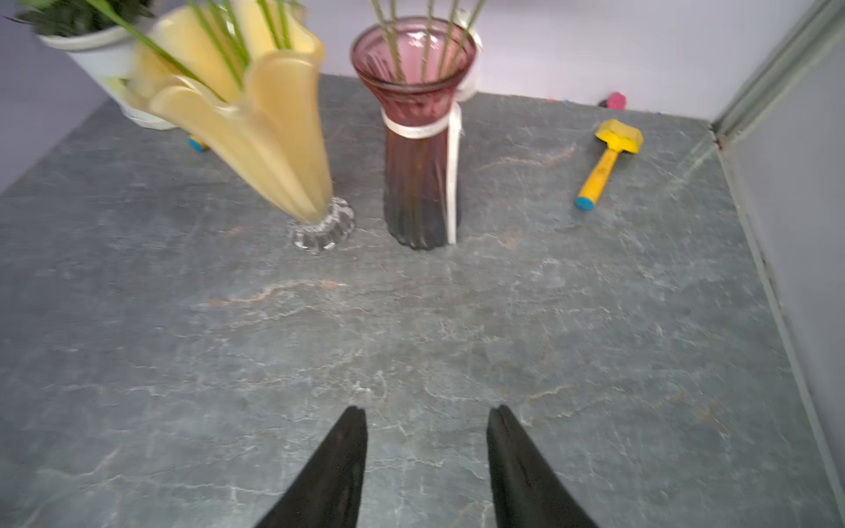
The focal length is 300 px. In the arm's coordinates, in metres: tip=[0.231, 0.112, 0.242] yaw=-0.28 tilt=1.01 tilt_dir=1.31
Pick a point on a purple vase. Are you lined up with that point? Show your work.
Purple vase: at (417, 182)
Where the gripper would land if it went straight down: (429, 442)
Offset right in the image ≈ -0.012 m
Offset up in the image ≈ 0.213 m
Image right, in the arm's axes = (cos(yaw), sin(yaw)) = (cos(-0.28), sin(-0.28)) = (0.961, -0.276)
Image up, in the arm's axes = (-sin(yaw), cos(yaw)) = (0.276, 0.961)
Move = offset right × image right + offset up × image up = -0.012 × (0.961, -0.276) + 0.213 × (0.276, 0.961) = (0.047, 0.208) m
Target = tip + move = (0.231, 0.112) + (0.047, 0.208) = (0.278, 0.320) m
Length of the move = √(0.047² + 0.208²) = 0.213 m
Lined up (within 0.02 m)? 0.213 ≥ 0.02, so no
